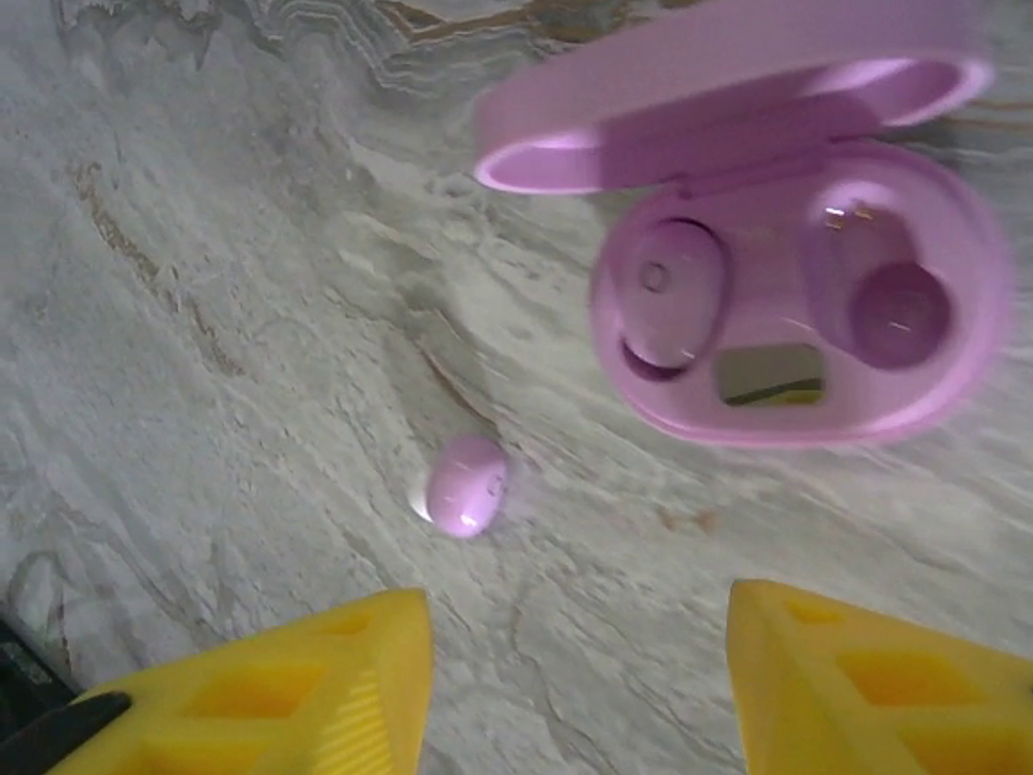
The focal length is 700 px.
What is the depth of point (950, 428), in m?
0.102
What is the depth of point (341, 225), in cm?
17.2
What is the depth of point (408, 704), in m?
0.082
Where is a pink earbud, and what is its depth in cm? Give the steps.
Location: (460, 485)
Endpoints: (438, 526), (494, 442)
Apparent size = sqrt((494 - 438)^2 + (526 - 442)^2) = 101 px
Real size: about 2.1 cm
Distance from the camera = focal length * real size / apparent size = 700 * 2.1 / 101 = 14.6 cm
